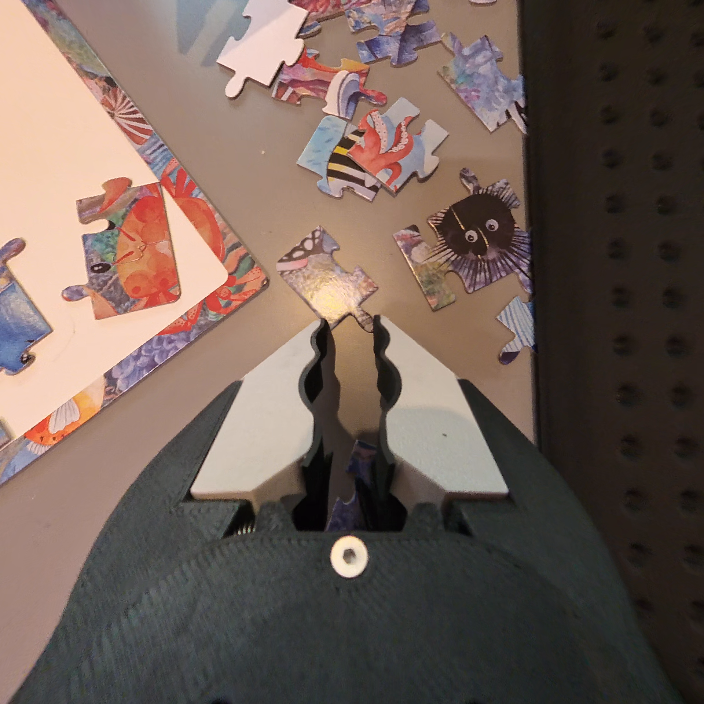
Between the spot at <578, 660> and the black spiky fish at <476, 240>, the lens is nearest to the spot at <578, 660>.
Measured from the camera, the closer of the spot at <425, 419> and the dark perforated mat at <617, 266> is the spot at <425, 419>.
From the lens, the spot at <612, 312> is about 13.1 centimeters away.
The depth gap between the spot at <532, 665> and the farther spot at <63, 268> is 12.1 centimeters.
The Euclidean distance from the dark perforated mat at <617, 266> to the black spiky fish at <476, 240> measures 6.2 centimeters.
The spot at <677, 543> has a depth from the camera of 12.2 centimeters.
